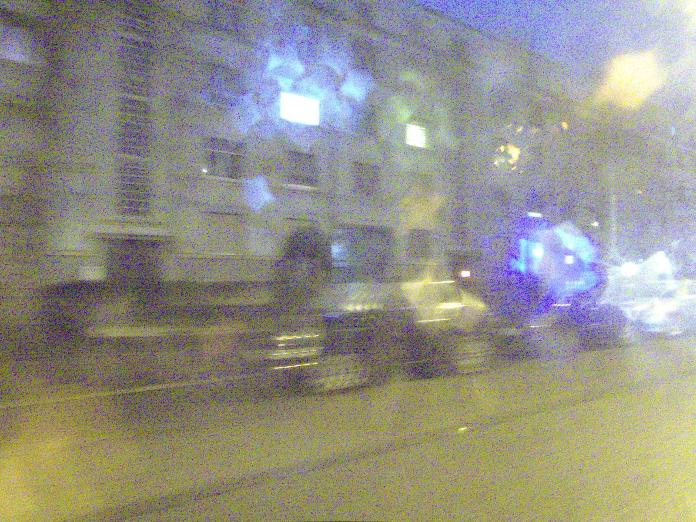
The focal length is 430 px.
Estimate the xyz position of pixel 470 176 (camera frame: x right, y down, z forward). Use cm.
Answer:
(739, -490, 2613)

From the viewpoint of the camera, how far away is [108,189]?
15830 mm

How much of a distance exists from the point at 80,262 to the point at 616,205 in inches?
1484

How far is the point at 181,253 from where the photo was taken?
16.9 m

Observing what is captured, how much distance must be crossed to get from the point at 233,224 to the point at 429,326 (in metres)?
13.8

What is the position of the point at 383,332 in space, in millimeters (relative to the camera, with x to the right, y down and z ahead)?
(465, 918, 5691)

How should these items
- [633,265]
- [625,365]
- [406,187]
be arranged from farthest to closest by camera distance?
[633,265], [406,187], [625,365]

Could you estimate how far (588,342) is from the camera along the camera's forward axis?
9040 mm

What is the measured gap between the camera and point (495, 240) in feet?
89.2

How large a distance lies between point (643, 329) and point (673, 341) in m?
0.95

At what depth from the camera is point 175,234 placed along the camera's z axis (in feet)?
55.4

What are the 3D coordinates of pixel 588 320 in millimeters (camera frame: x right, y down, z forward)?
(4724, 1132, 8494)

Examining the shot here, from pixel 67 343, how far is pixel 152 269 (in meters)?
9.05

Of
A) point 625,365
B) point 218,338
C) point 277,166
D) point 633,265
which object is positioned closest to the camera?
point 625,365

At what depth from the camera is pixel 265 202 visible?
18.9 metres

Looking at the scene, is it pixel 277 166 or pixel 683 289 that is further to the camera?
pixel 277 166

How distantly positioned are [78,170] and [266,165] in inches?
281

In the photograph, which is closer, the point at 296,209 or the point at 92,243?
the point at 92,243

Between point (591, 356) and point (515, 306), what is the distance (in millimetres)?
1484

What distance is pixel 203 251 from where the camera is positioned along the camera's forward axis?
17.3 metres

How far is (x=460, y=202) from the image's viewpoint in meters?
26.1

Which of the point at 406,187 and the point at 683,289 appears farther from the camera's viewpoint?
the point at 406,187

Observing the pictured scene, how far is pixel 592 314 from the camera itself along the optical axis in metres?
8.56
